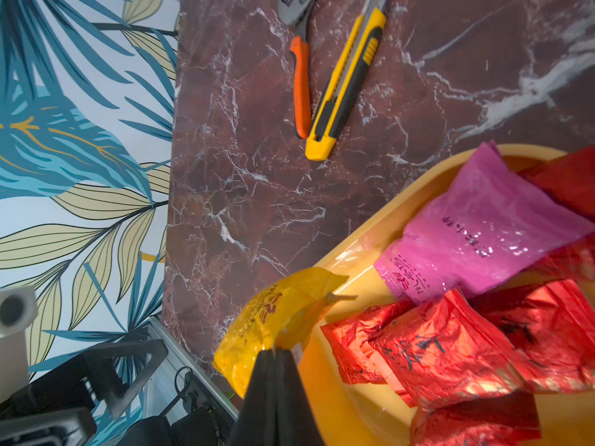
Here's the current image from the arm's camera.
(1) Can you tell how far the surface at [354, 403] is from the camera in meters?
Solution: about 0.259 meters
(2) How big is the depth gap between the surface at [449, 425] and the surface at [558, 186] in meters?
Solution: about 0.050 meters
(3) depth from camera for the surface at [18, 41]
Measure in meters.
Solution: about 0.364 meters
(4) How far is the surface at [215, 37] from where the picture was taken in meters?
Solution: about 0.415 meters
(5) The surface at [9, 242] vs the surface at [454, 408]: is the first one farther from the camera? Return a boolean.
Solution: true
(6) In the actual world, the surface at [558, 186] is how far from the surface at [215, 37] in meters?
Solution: about 0.481 meters
